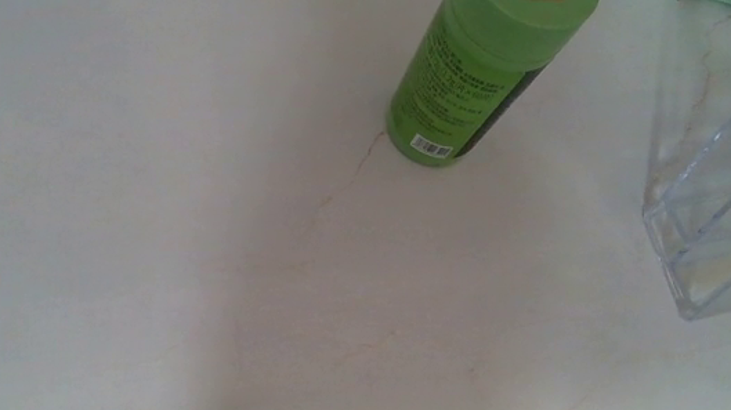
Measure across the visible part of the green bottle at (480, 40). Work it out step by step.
Physical size: about 4.5 cm
Edges: (440, 5), (529, 81)
Apparent size = sqrt((529 - 440)^2 + (81 - 5)^2) = 117 px
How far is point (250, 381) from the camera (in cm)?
24.2
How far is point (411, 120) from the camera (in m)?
0.255
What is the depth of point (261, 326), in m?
0.249
